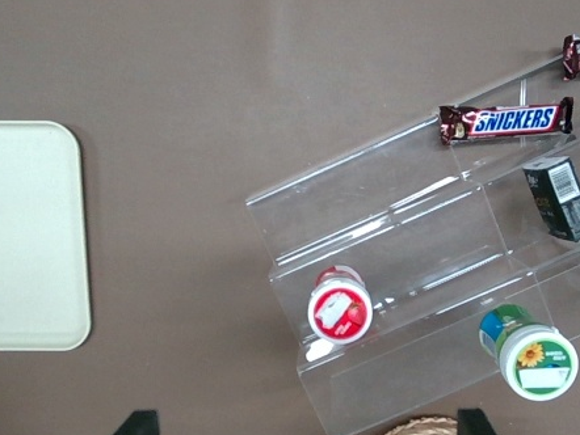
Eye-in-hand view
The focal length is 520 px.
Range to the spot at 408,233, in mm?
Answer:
about 575mm
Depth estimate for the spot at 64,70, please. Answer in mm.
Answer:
about 601mm
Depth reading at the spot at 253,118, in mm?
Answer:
about 583mm
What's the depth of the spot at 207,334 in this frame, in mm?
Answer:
about 614mm
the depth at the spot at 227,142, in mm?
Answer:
about 589mm
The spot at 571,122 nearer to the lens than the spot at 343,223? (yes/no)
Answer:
yes
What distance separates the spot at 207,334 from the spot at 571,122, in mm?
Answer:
about 456mm
